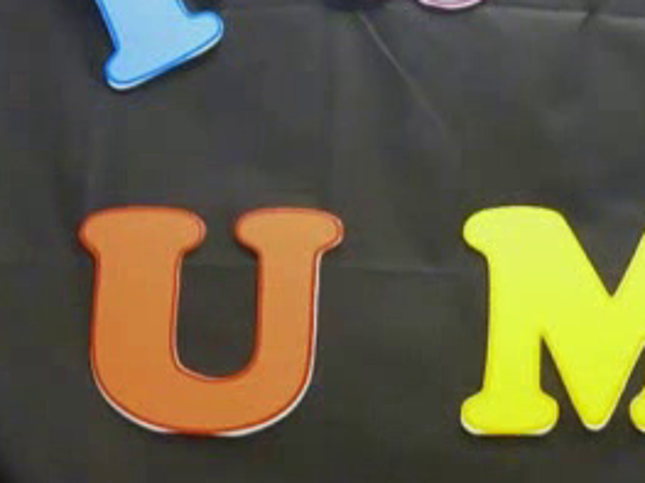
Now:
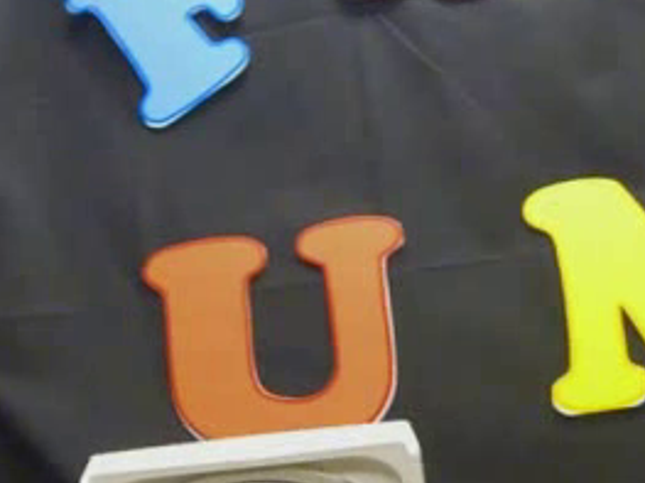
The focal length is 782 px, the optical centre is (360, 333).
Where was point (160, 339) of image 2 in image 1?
[87, 300]
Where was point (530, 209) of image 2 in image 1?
[471, 228]
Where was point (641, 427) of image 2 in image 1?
[542, 456]
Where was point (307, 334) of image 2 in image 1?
[232, 317]
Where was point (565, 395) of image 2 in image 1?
[473, 414]
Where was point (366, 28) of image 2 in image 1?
[344, 23]
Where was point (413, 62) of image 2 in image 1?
[383, 65]
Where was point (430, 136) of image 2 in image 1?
[386, 140]
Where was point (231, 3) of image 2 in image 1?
out of view
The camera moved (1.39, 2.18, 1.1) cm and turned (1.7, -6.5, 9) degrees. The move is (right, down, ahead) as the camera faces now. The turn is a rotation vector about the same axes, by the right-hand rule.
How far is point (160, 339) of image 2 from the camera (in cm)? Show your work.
Same point in image 1: (87, 300)
Lens distortion: too large to triangulate
Estimated depth ≈ 98.4 cm
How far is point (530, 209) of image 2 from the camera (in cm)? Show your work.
Same point in image 1: (471, 228)
Lens distortion: too large to triangulate
Estimated depth ≈ 93.2 cm
